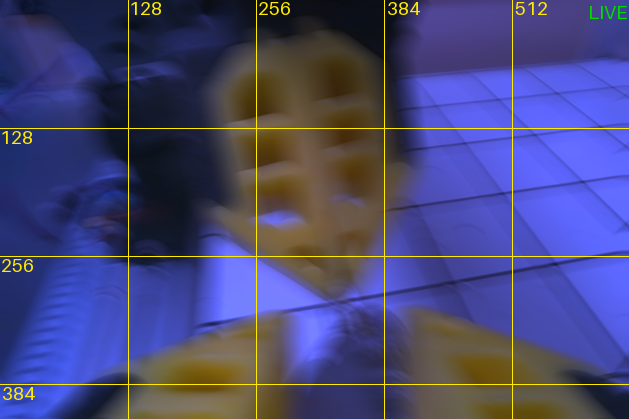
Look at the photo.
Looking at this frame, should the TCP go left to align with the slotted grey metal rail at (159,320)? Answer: Yep
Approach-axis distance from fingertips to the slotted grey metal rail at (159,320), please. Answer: 180 mm
